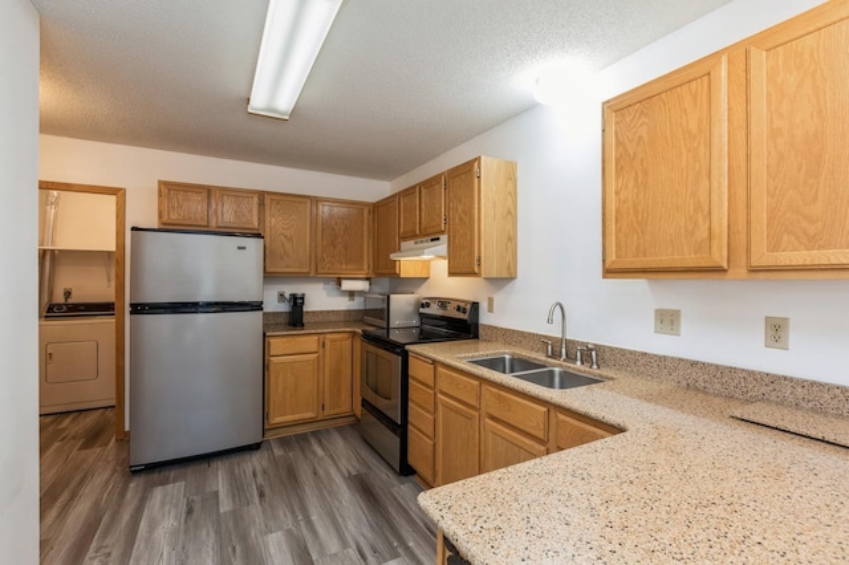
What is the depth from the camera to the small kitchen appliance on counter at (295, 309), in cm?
380.7
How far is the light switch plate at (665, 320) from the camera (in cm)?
181.5
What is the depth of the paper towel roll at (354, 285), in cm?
404.7
